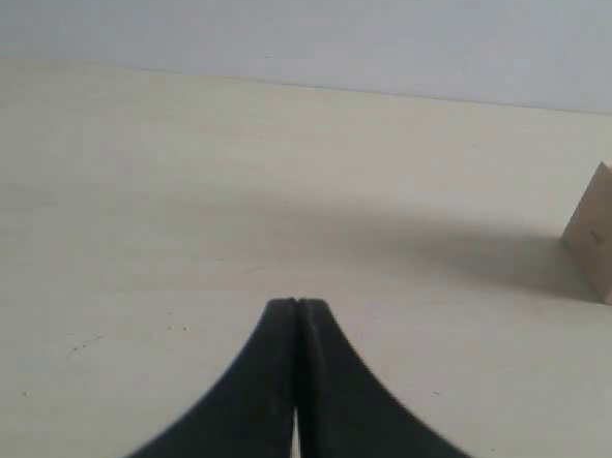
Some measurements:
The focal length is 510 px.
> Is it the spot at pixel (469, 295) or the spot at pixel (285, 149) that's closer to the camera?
the spot at pixel (469, 295)
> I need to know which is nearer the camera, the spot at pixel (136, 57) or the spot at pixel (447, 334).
the spot at pixel (447, 334)
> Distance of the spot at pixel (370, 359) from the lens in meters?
0.333 m
